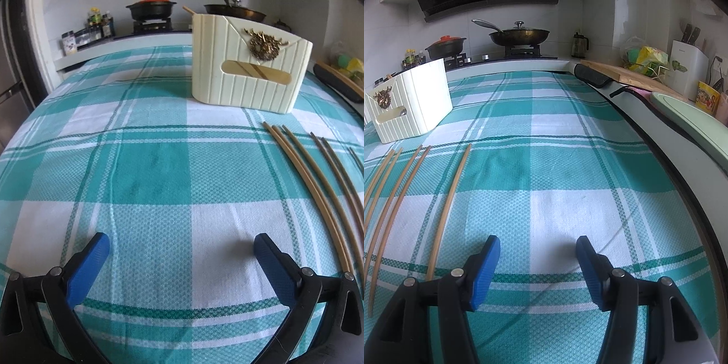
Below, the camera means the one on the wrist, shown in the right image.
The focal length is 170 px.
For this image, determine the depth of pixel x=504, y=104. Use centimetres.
31.5 cm

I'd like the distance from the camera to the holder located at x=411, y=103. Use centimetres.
19.6 cm

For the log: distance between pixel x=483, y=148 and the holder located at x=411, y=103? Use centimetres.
16.4 cm

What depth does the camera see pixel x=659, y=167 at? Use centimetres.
19.4 cm

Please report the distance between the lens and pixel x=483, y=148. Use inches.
8.1 in

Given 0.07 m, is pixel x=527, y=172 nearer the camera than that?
no

